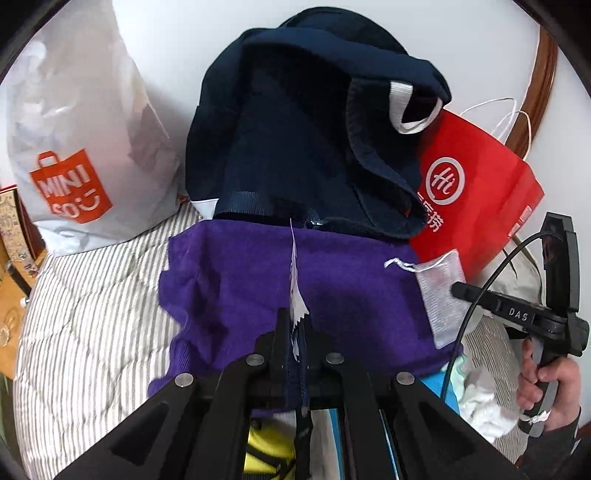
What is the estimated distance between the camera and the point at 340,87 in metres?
0.216

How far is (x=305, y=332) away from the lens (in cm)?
9.8

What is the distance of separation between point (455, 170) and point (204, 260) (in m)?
0.386

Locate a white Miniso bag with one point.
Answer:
[81, 155]

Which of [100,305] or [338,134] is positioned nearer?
[100,305]

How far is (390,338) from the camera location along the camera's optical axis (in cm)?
25.3

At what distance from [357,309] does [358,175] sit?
202 mm

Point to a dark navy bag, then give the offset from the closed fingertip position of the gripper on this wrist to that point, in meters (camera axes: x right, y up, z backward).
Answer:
(307,148), offset (0.022, 0.192, -0.172)

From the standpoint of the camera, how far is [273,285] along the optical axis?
0.265 metres

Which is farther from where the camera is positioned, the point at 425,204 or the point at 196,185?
the point at 425,204

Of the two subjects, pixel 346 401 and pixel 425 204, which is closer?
pixel 346 401

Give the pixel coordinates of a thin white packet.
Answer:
(294,273)

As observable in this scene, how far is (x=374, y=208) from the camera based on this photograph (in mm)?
333

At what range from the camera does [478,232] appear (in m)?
0.248

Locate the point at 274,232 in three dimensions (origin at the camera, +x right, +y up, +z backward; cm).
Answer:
(-2.2, 3.0, -28.2)

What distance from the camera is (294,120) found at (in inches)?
10.60

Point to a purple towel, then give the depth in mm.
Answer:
[236,288], 247 mm

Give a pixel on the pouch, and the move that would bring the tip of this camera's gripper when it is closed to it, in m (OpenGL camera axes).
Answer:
(440,292), offset (0.166, -0.005, -0.082)

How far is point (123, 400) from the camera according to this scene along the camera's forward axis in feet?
0.442

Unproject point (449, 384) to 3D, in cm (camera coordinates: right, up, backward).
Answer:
(16.9, -13.8, -17.1)

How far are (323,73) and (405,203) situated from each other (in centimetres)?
22.1

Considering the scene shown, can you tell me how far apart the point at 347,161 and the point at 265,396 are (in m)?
0.337

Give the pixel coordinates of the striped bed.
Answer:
(85, 332)
